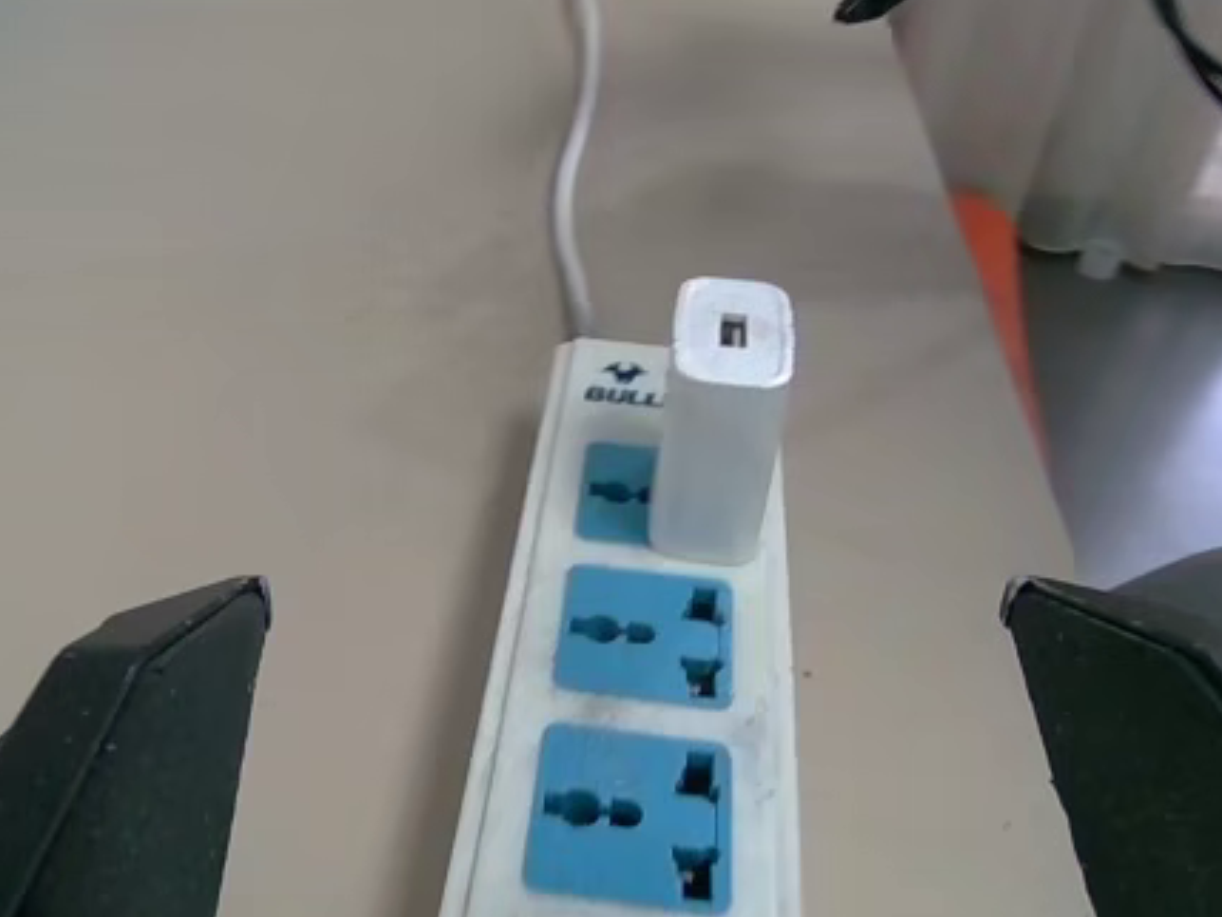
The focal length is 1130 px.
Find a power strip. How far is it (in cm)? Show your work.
Position in the image: (636, 784)
Edge pixels: (479, 727), (795, 748)
Apparent span = sqrt((795 - 479)**2 + (748 - 727)**2) = 317 px
Real span ~ 5.6 cm
Distance from the camera = focal length * real span / apparent span = 1130 * 5.6 / 317 = 20.0 cm
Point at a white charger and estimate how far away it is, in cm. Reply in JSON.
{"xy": [724, 420], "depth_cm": 20.9}
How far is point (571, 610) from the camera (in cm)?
22.1
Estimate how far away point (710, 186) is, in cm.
42.5
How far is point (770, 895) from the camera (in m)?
0.180
